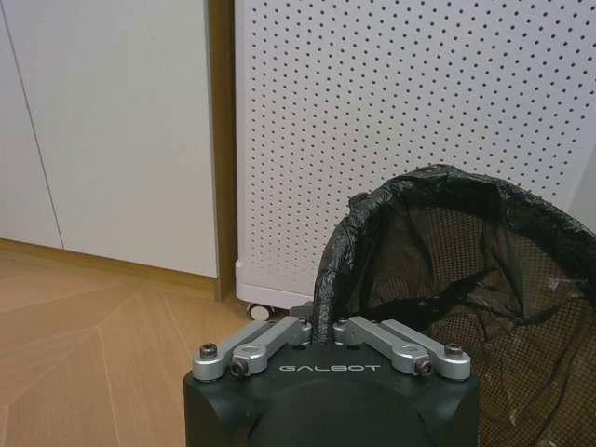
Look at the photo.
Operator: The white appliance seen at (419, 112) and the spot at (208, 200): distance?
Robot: ~419mm.
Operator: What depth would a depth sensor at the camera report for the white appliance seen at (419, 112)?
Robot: ~547mm.
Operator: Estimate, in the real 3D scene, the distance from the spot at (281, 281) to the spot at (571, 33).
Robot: ~589mm.
